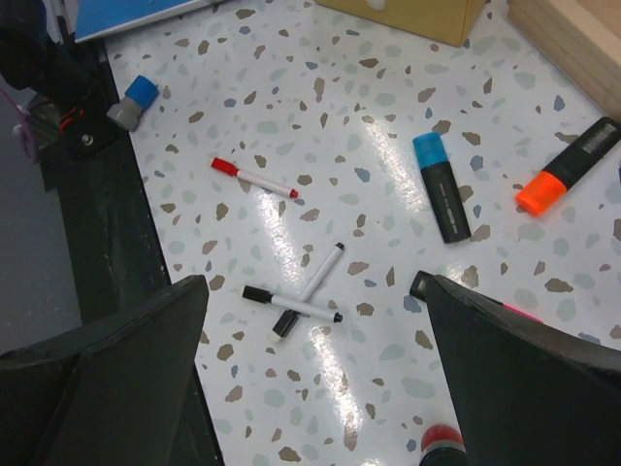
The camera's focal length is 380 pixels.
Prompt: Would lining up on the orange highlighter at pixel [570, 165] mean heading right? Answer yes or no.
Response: yes

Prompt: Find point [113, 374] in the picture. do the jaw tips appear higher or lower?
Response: higher

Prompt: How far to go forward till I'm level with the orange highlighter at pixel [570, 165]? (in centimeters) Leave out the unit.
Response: 17.2

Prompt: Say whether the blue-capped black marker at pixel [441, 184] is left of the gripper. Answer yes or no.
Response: no

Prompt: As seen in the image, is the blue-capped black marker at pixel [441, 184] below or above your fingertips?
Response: above

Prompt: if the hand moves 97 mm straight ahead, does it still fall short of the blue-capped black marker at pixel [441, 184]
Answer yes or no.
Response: yes

